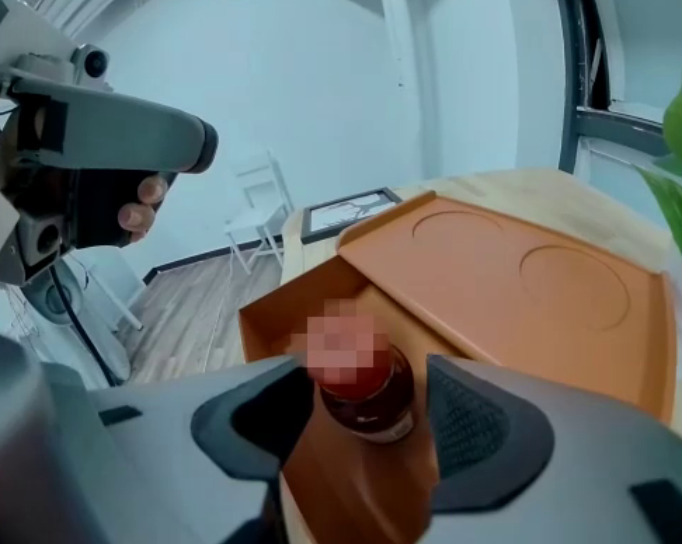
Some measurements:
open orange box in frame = Yes
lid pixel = (532, 289)
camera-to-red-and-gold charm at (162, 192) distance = Red-and-gold charm not visible
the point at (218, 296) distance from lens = 62.7 inches
